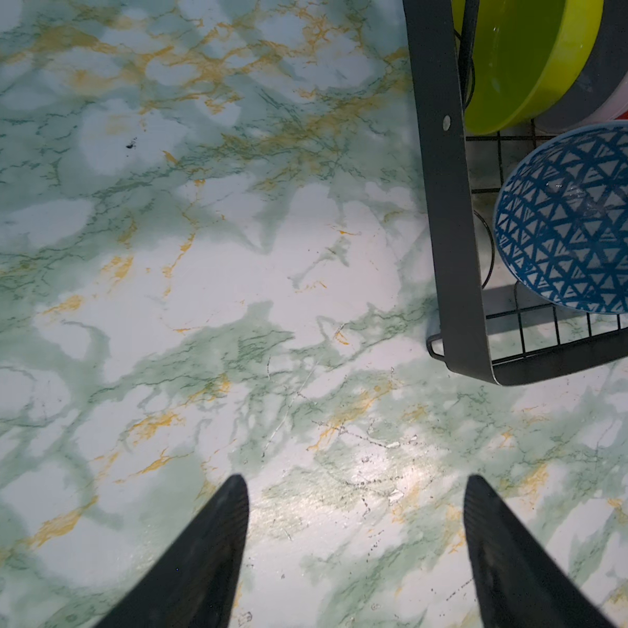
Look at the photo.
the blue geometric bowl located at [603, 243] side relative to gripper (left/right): Right.
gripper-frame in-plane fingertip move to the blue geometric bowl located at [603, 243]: Right by 0.148 m, up by 0.021 m.
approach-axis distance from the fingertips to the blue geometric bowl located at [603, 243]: 0.133 m.
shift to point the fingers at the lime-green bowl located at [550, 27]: Right by 0.112 m, up by 0.125 m.
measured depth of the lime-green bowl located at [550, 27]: 0.195 m.
